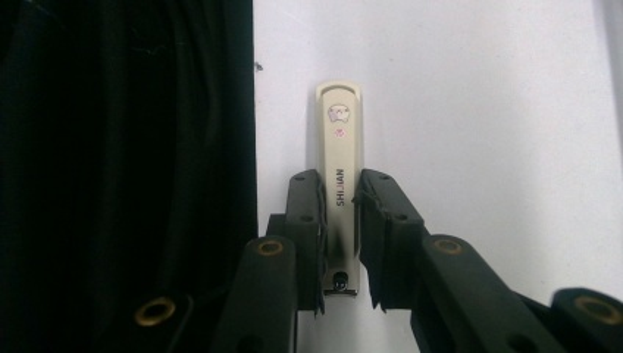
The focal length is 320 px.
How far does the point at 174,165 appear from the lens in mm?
127

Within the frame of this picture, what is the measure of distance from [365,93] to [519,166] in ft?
0.197

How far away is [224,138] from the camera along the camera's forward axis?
13.3 cm

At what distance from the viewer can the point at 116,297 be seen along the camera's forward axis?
11.4 centimetres

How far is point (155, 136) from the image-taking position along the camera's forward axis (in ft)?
0.403

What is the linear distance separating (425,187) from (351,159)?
3.7 cm

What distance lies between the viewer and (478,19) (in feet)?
0.381

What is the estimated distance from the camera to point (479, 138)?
0.112m

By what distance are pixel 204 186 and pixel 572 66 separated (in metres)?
0.145

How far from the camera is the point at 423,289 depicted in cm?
6.6

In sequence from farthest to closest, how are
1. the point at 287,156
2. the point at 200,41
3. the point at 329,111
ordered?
the point at 200,41 > the point at 287,156 > the point at 329,111

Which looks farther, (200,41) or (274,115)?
(200,41)

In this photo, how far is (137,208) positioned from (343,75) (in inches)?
3.52

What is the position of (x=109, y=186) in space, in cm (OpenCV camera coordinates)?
(-7.0, 0.3, 11.0)

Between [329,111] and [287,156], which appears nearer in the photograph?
[329,111]

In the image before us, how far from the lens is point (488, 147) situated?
112mm

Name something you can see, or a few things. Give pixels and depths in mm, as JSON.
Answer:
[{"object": "dark drop", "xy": [125, 147], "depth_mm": 114}, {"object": "cream nail clipper", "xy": [338, 133], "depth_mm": 90}]

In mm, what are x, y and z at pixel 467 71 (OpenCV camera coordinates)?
(57, -38, 114)
